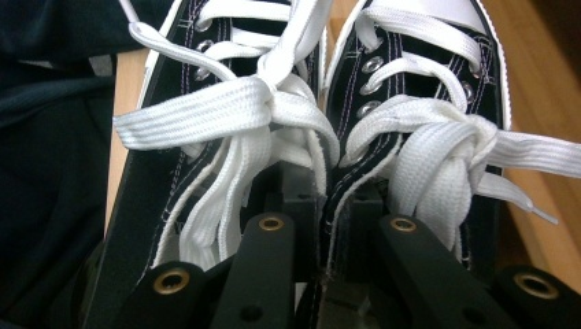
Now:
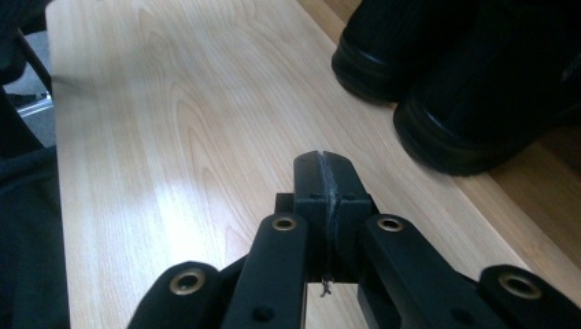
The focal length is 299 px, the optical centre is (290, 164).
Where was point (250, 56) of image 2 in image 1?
hidden
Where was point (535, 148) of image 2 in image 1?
hidden
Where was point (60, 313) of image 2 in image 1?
[94, 200]
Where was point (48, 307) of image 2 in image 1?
[86, 193]
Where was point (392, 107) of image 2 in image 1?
hidden
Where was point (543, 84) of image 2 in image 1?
hidden
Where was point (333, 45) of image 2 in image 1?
hidden
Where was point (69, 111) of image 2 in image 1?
[129, 55]
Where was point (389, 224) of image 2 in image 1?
on the gripper
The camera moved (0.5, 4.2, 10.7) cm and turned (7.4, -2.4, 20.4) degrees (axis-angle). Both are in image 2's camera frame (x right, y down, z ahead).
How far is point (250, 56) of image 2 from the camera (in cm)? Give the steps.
Same point in image 1: hidden, so can't triangulate
Depth: about 32.7 cm
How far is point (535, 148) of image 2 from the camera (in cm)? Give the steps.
Same point in image 1: hidden, so can't triangulate
Depth: about 24.5 cm
